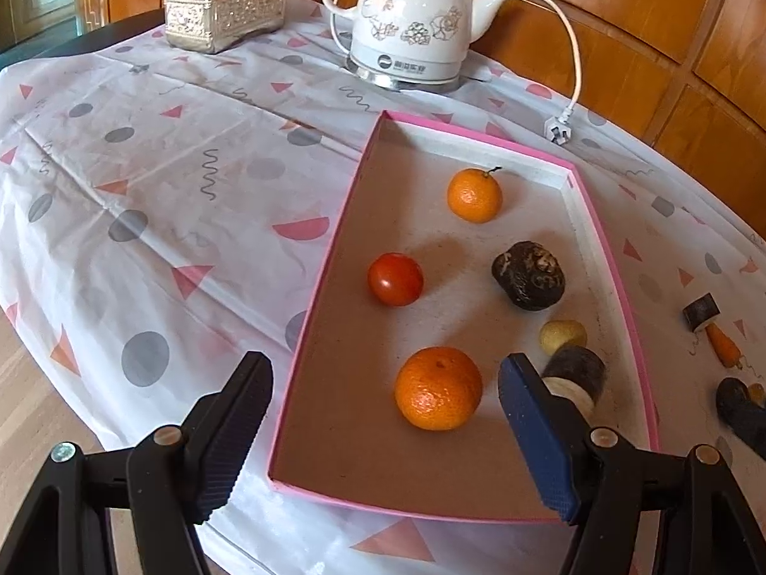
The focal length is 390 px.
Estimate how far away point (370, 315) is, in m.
0.21
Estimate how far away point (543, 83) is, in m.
0.49
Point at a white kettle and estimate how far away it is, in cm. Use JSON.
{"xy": [417, 19], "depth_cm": 37.2}
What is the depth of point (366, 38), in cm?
40.8
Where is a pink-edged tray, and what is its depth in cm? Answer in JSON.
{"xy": [347, 448], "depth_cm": 15.6}
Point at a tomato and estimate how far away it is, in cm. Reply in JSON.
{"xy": [392, 276], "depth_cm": 20.2}
